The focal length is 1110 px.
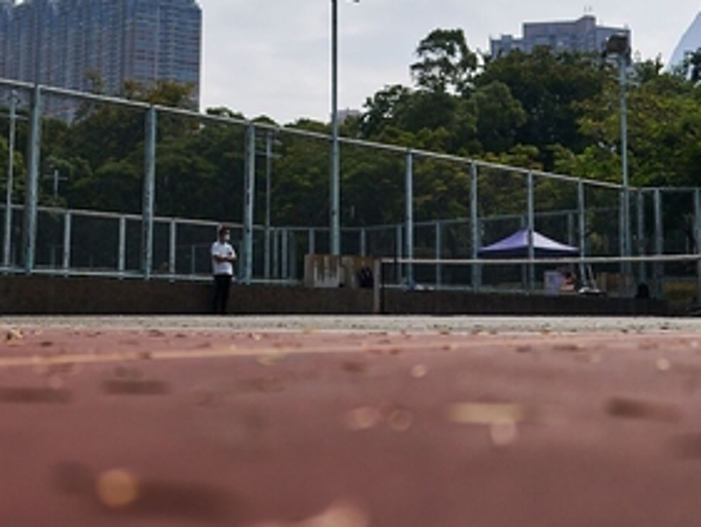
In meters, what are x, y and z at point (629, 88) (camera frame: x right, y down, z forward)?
(13.64, -8.58, 54.41)

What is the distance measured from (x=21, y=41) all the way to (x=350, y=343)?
72.1m

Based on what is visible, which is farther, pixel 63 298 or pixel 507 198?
pixel 507 198

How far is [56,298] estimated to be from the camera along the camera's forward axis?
12.7 m

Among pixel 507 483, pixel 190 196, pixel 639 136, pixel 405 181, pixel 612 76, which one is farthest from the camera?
pixel 612 76

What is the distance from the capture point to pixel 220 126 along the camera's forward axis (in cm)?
1580

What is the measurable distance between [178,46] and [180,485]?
7251 centimetres

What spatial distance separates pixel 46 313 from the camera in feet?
41.4

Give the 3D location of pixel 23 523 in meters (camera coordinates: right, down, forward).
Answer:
(-0.17, 0.13, 0.57)

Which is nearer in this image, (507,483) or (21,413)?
(507,483)

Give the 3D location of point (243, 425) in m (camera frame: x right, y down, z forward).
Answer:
(-0.09, 0.14, 0.95)

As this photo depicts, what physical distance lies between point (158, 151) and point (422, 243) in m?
6.77

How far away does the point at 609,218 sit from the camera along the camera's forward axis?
25.8 m

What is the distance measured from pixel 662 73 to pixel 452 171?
47.8 m

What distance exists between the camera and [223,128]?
52.3ft

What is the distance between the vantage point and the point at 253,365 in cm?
178

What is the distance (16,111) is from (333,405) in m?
12.6

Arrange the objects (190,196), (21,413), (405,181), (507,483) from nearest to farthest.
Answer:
(507,483) < (21,413) < (190,196) < (405,181)

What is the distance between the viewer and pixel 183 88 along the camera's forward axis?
63.3m

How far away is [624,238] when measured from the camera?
26.2 metres

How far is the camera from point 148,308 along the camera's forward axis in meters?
13.9

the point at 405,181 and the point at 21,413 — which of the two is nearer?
the point at 21,413

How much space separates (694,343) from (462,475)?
2.09 m
